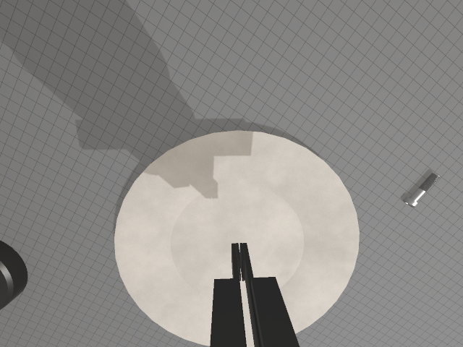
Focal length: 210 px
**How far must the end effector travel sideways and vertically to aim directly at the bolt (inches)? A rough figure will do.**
Right by 8 inches; up by 1 inch

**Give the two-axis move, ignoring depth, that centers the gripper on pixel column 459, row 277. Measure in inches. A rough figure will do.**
Right by 11 inches; down by 3 inches

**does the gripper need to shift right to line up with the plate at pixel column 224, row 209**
No

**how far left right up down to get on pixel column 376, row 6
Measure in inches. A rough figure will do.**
Right by 5 inches; up by 8 inches

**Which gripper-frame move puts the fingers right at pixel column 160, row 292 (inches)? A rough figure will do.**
Left by 3 inches; down by 4 inches; forward by 2 inches

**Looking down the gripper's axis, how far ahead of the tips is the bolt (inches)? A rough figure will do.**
Around 2 inches

